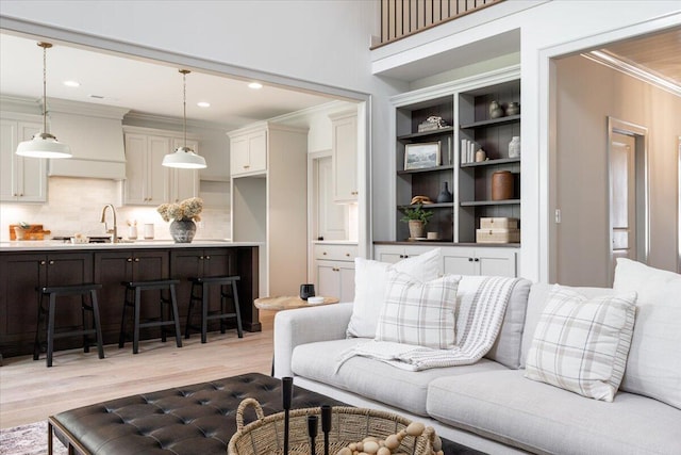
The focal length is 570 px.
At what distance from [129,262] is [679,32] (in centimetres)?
520

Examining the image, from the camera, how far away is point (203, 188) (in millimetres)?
9188

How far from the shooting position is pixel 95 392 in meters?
3.74

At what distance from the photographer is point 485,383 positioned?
7.04 ft

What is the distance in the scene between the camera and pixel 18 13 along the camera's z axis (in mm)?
3623

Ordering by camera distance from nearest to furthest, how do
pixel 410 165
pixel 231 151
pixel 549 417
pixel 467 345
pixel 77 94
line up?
1. pixel 549 417
2. pixel 467 345
3. pixel 410 165
4. pixel 77 94
5. pixel 231 151

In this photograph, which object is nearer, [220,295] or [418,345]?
[418,345]

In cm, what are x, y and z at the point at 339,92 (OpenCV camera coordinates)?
(-1, -129, 541)

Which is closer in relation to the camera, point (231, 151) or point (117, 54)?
point (117, 54)

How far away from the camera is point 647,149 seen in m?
5.91

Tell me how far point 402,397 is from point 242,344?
3.28 meters

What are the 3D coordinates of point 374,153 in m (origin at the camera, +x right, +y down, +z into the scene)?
(0.34, -0.74, 5.69)

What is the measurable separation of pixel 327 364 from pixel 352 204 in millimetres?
4758

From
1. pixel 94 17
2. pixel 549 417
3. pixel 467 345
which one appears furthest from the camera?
pixel 94 17

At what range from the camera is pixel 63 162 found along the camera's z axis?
24.9 ft

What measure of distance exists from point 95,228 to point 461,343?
6.93m

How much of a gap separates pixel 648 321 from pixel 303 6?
414 centimetres

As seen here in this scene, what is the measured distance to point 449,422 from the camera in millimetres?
2168

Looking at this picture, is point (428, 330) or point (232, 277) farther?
point (232, 277)

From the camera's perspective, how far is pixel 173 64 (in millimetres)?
4332

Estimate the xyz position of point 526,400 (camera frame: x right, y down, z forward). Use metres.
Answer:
(0.64, 0.60, 1.95)

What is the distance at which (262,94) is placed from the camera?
7230mm

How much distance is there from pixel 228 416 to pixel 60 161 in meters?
6.70
